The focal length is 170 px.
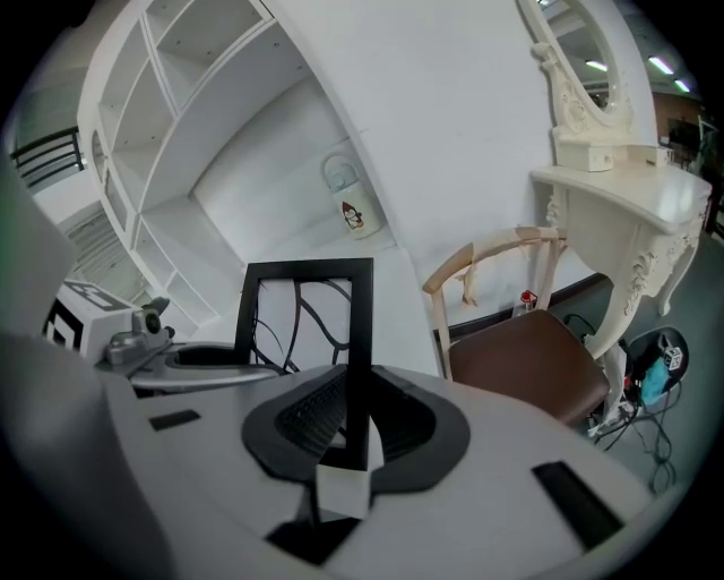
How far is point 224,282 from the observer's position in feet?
1.992

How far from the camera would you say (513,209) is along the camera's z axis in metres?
0.441

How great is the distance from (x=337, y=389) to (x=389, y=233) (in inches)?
13.54

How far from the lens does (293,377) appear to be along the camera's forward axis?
88 mm

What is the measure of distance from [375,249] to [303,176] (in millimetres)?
354

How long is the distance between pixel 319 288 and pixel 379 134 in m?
0.505

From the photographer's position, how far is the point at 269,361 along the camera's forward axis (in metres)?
0.123

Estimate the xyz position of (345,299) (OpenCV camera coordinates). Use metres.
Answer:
(-0.012, 0.010, 0.127)

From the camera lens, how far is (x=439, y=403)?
6.1 cm

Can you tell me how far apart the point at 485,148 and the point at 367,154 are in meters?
0.422

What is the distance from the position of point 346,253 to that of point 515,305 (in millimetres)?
868

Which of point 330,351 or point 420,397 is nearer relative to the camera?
point 420,397

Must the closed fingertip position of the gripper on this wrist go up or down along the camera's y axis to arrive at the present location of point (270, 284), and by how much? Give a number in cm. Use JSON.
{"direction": "up", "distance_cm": 5.4}

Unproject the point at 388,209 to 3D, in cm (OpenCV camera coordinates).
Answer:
(4.7, -13.7, 28.6)

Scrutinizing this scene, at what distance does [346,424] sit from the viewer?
10.5cm

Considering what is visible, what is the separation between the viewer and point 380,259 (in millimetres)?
334

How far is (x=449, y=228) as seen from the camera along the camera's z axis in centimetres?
52.4

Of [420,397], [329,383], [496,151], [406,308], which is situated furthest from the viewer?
[496,151]

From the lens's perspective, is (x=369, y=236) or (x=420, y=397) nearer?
(x=420, y=397)

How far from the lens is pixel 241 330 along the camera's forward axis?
0.128 m

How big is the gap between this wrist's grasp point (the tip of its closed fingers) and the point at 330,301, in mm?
49

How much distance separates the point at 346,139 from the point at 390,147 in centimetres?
12.7

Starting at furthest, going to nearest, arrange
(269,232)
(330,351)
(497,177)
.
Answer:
1. (269,232)
2. (497,177)
3. (330,351)

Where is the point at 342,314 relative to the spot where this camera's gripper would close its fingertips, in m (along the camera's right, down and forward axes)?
(-0.008, -0.032, 0.019)

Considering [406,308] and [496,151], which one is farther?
[496,151]

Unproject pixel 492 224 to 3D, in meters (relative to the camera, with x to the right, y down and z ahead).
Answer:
(0.451, -0.212, 0.490)

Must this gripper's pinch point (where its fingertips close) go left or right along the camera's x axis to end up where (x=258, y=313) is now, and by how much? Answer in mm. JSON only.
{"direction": "left", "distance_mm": 81}
